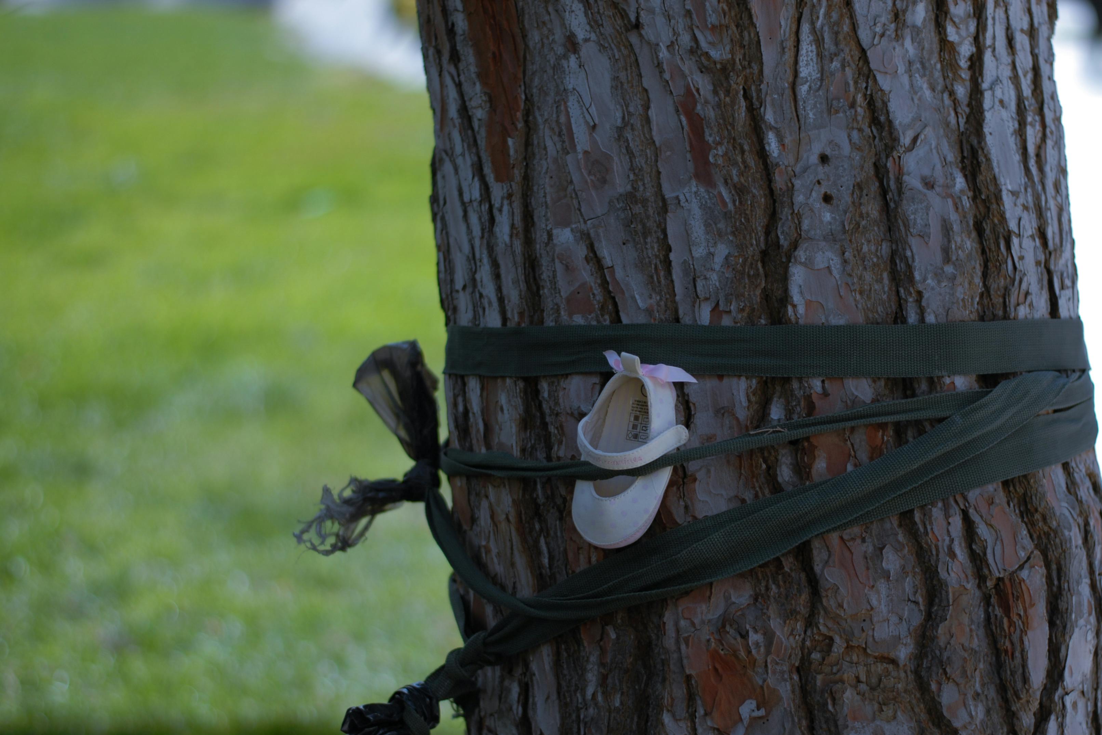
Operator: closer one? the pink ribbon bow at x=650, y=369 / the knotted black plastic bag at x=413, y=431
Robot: pink ribbon bow
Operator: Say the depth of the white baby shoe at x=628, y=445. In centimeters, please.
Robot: 95.8
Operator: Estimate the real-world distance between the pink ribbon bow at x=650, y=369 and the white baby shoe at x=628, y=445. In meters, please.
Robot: 0.055
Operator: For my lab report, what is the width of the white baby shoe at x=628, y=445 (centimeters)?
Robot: 5.8
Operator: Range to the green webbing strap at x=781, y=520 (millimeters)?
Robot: 933
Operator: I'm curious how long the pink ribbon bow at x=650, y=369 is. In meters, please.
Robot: 0.058
